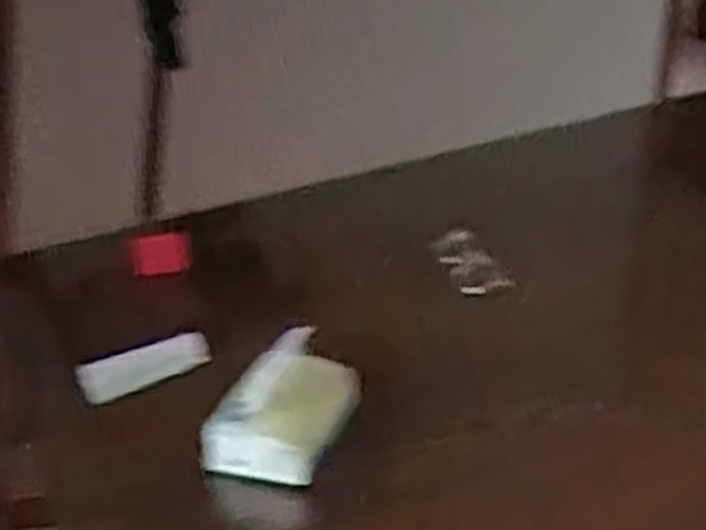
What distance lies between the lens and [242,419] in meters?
0.905

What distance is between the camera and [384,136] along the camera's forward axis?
1.416 metres

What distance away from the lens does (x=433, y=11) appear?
3.969 feet

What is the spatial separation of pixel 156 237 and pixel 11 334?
418mm

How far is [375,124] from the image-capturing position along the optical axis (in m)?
1.392

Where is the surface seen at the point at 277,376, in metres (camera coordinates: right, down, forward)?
(-0.071, 0.105, 0.920)

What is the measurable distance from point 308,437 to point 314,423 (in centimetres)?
1.4

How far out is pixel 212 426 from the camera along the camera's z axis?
906mm

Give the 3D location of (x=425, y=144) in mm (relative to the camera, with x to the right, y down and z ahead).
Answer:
(111, -185, 1489)

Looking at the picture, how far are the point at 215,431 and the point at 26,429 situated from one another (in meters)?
0.879

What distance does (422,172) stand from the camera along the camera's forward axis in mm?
1512

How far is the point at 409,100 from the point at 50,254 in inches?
21.60

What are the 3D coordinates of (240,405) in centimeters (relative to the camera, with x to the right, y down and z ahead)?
(-10.5, 13.2, 91.2)

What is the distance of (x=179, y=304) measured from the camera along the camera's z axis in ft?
5.031

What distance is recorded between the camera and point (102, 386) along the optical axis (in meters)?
1.038

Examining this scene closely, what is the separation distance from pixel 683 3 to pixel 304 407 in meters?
1.267

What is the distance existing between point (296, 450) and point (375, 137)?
0.679m

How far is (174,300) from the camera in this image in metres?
1.511
